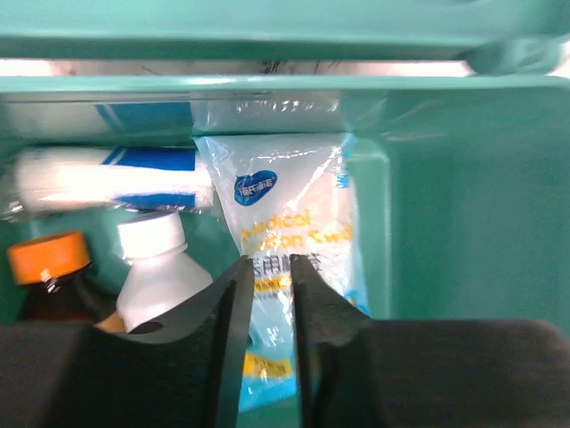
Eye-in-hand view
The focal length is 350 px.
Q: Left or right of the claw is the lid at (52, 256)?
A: Left.
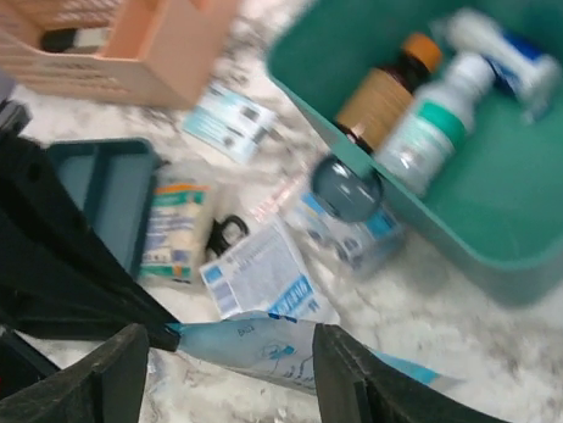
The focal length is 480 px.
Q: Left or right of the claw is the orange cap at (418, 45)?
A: Right.
